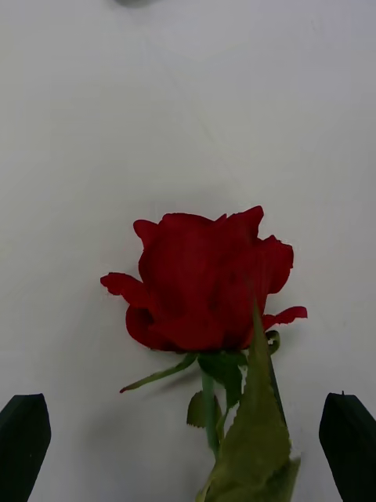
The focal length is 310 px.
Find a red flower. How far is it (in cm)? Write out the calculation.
Position in the image: (195, 283)
Endpoints: (192, 215), (203, 350)
Span in pixels = sqrt((203 - 192)**2 + (350 - 215)**2) = 135 px
Physical span ~ 5.6 cm
Depth = focal length * physical span / span in pixels = 310 * 5.6 / 135 = 12.9 cm
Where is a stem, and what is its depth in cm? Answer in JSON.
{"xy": [207, 384], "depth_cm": 15.5}
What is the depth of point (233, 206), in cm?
20.0
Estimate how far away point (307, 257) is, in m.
0.202
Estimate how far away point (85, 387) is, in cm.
14.8
